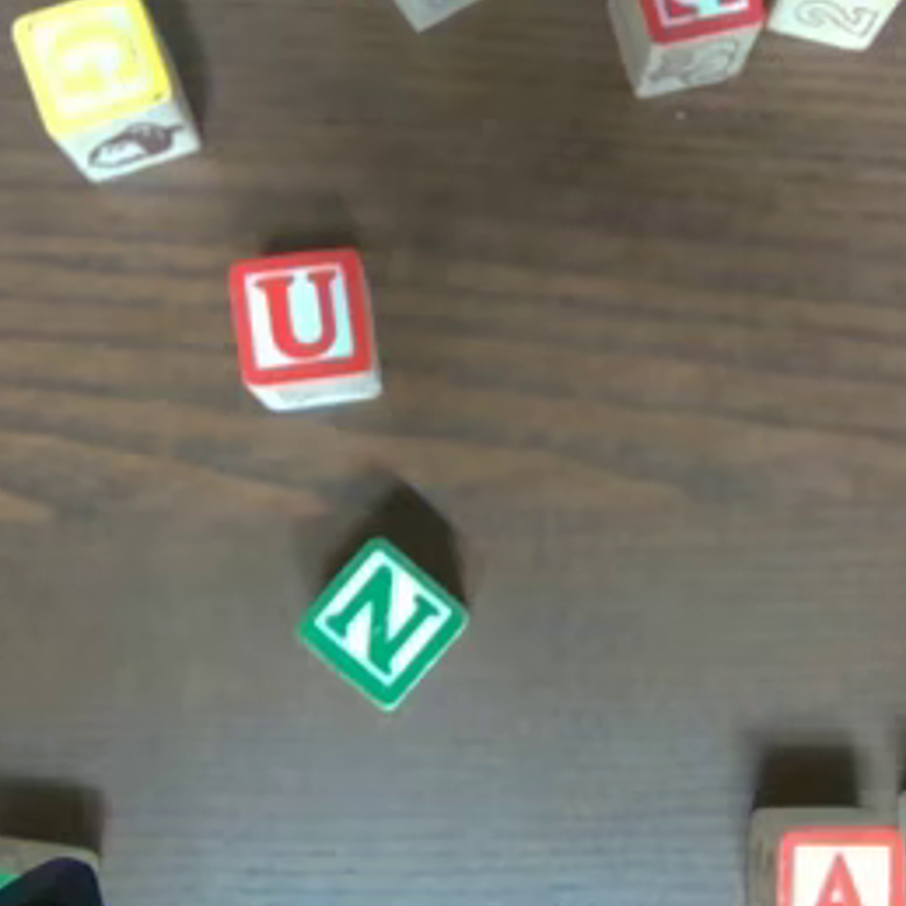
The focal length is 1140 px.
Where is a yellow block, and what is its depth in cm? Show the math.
Position in the image: (89, 50)
Edges: (31, 80), (154, 39)
Apparent size = √((154 − 31)² + (80 − 39)²) = 130 px
Real size ≈ 3.0 cm
Depth = focal length × real size / apparent size = 1140 × 3.0 / 130 = 26.3 cm
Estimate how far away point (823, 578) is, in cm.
29.8
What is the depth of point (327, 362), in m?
0.262
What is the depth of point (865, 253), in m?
0.306
